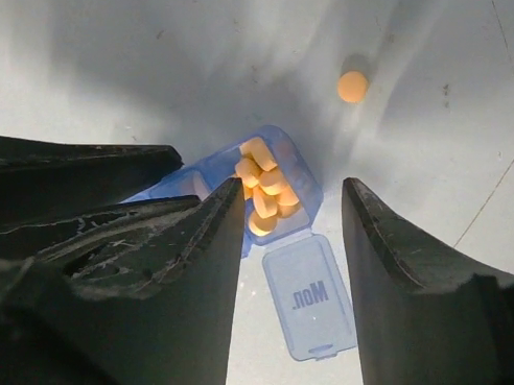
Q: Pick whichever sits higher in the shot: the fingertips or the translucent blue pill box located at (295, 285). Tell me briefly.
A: In the shot, the fingertips appear higher than the translucent blue pill box located at (295, 285).
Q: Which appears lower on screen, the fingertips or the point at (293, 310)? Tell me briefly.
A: The point at (293, 310) is lower in the image.
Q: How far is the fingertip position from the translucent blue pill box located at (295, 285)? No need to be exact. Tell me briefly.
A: About 60mm from the translucent blue pill box located at (295, 285).
